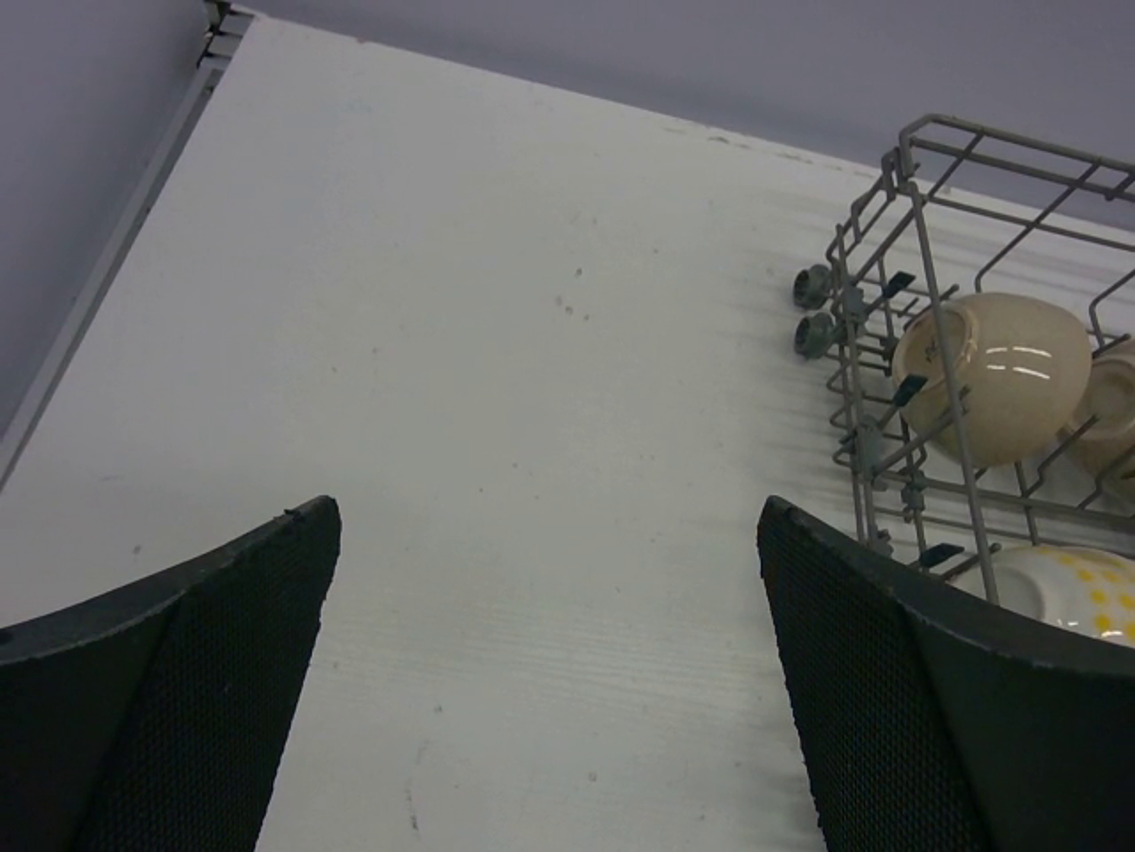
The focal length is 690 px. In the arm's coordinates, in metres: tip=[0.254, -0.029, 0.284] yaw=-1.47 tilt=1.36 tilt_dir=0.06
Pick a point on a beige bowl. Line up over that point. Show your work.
Beige bowl: at (1022, 350)
Going straight down, the gripper lands at: (471, 712)
Gap right in the image ≈ 0.300 m
Gap up in the image ≈ 0.184 m
Image right, in the arm's axes = (cos(yaw), sin(yaw)) = (cos(-1.47), sin(-1.47)) = (0.101, -0.995)
Image up, in the arm's axes = (-sin(yaw), cos(yaw)) = (0.995, 0.101)
Move = gap right × image right + gap up × image up = 0.300 × (0.101, -0.995) + 0.184 × (0.995, 0.101) = (0.213, -0.280) m
Goal = tip + move = (0.254, -0.029) + (0.213, -0.280) = (0.467, -0.309) m
Length of the move = √(0.213² + (-0.280)²) = 0.352 m
Lined up before the move (within 0.02 m)? 0.352 ≥ 0.02, so no
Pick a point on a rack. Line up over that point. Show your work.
Rack: at (861, 309)
Going straight down, the gripper lands at: (471, 712)
Gap right in the image ≈ 0.240 m
Gap up in the image ≈ 0.246 m
Image right, in the arm's axes = (cos(yaw), sin(yaw)) = (cos(-1.47), sin(-1.47)) = (0.101, -0.995)
Image up, in the arm's axes = (-sin(yaw), cos(yaw)) = (0.995, 0.101)
Move = gap right × image right + gap up × image up = 0.240 × (0.101, -0.995) + 0.246 × (0.995, 0.101) = (0.269, -0.214) m
Goal = tip + move = (0.254, -0.029) + (0.269, -0.214) = (0.523, -0.243) m
Length of the move = √(0.269² + (-0.214)²) = 0.344 m
Lined up before the move (within 0.02 m)? 0.344 ≥ 0.02, so no
